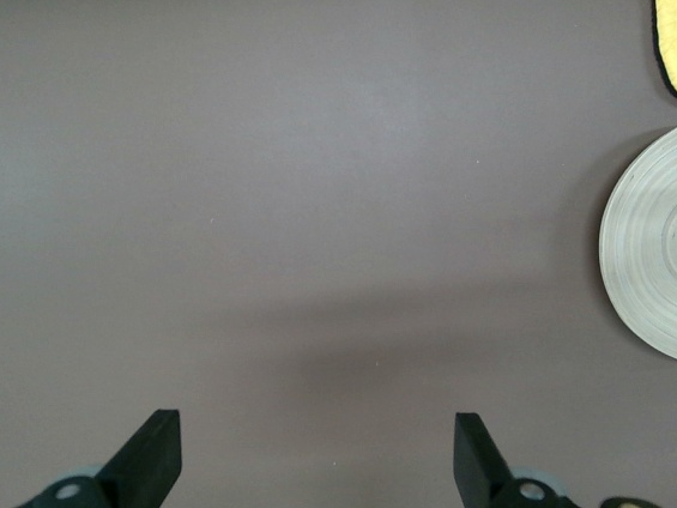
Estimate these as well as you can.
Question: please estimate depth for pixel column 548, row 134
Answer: It's roughly 54.2 cm from the lens.

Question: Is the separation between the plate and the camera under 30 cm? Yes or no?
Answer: no

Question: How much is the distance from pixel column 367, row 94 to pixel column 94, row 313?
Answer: Estimated: 44.5 cm.

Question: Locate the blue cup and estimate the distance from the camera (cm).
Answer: I don't see any blue cup in this image.

